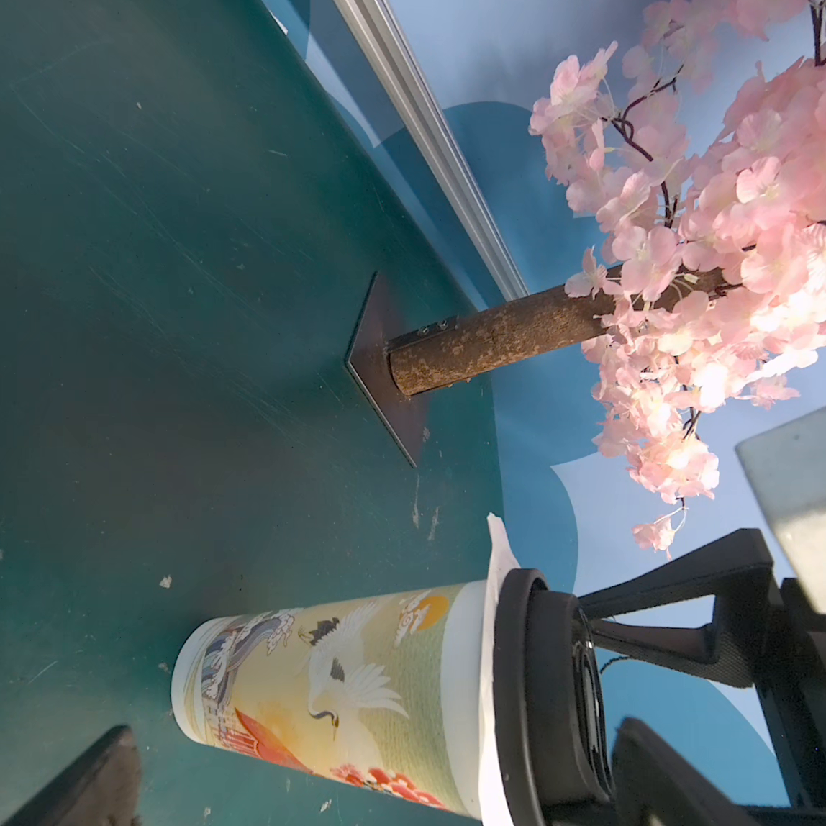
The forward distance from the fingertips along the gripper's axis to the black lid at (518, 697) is 35 mm.
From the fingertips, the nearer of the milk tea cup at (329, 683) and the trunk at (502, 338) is the milk tea cup.
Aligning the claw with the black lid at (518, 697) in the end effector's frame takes 42 mm to the right and 43 mm down.
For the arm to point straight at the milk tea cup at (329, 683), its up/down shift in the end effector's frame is 73 mm down.
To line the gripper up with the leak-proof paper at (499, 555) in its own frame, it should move 45 mm to the right and 31 mm down.
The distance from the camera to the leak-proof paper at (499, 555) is 182 mm.
